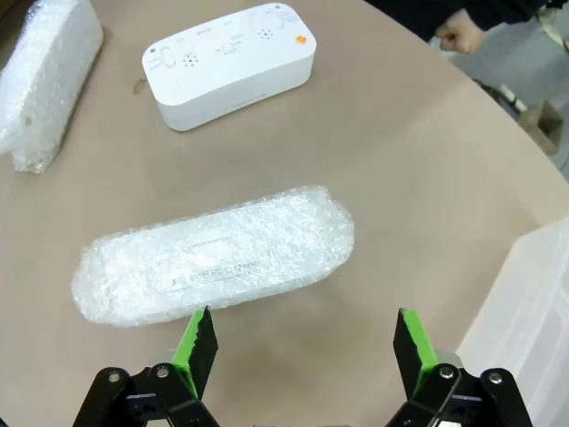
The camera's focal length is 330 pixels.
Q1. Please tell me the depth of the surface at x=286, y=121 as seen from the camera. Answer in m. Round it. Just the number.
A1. 0.28

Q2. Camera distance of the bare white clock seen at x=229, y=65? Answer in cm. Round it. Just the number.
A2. 23

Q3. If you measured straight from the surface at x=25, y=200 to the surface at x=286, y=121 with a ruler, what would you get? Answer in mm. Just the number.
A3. 253

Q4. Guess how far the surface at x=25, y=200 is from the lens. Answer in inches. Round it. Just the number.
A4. 9

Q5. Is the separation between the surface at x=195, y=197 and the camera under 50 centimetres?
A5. Yes.

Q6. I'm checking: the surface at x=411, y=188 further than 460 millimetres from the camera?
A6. No.

